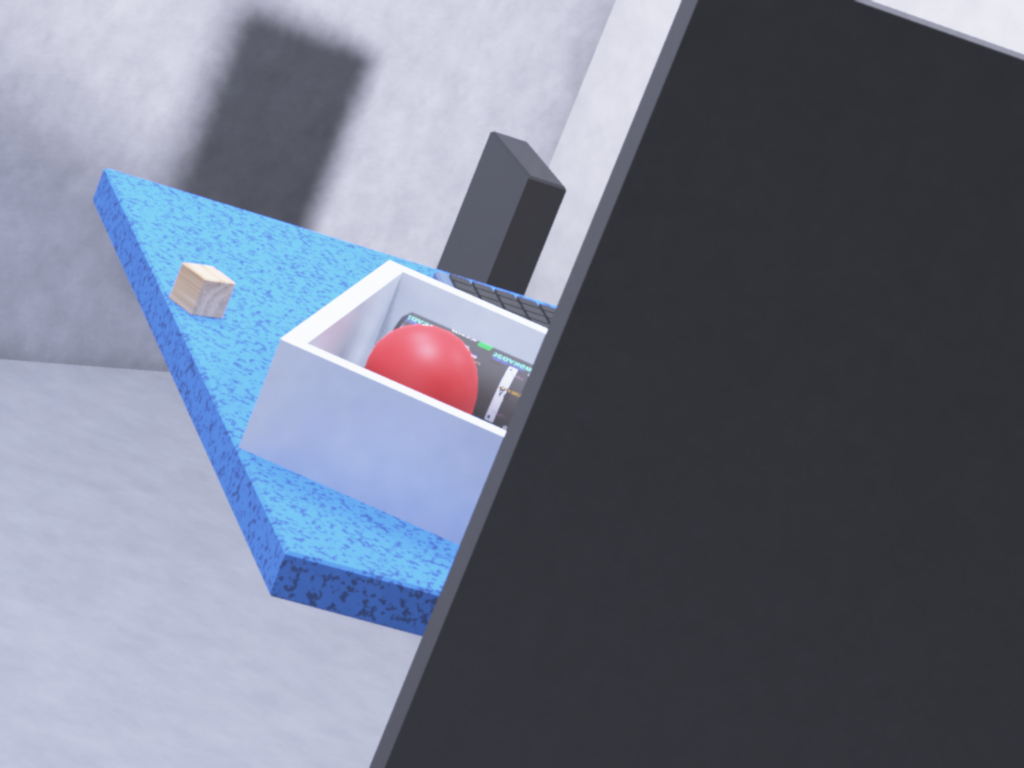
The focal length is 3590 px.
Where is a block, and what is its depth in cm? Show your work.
Pixel: (202, 290)
Endpoints: (175, 280), (228, 300)
Apparent size = √((228 - 175)² + (300 - 280)²) = 57 px
True size ≈ 3.9 cm
Distance from the camera = focal length · true size / apparent size = 3590 · 3.9 / 57 = 245.6 cm
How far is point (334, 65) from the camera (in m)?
5.381
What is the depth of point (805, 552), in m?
1.818
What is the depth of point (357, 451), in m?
2.211
